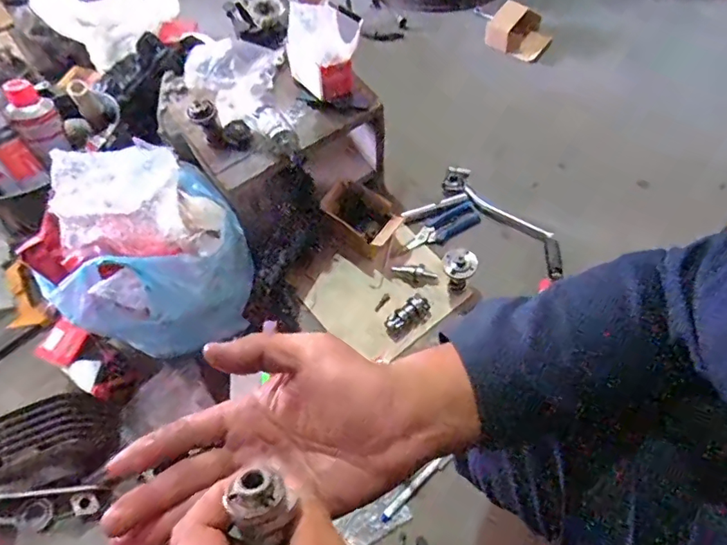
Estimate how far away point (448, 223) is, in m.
0.906
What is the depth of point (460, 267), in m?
0.795
